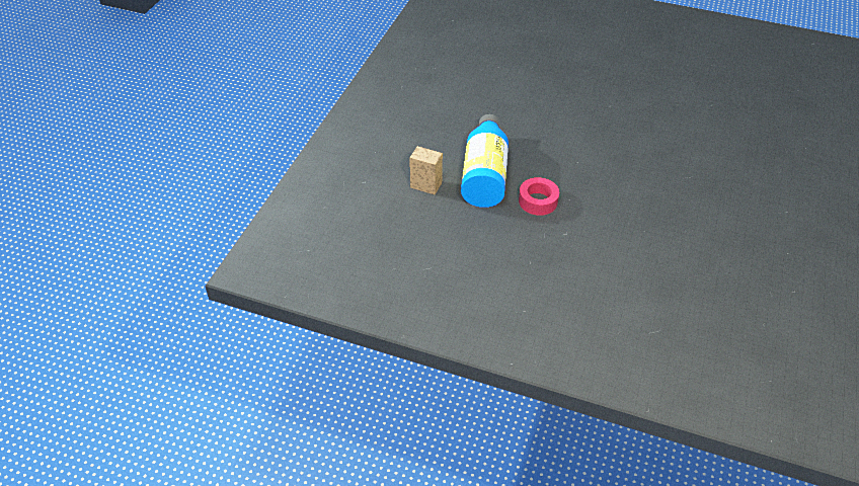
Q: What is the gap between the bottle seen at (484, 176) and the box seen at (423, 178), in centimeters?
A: 2.9
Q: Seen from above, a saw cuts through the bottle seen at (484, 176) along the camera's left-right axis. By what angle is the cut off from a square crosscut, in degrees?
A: 6
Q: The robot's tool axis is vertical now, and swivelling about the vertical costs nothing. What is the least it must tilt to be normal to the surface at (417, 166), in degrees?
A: 90
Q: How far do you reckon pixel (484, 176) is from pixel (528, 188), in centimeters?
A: 7.5
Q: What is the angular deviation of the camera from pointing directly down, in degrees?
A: 43
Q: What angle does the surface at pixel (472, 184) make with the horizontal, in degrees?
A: 90
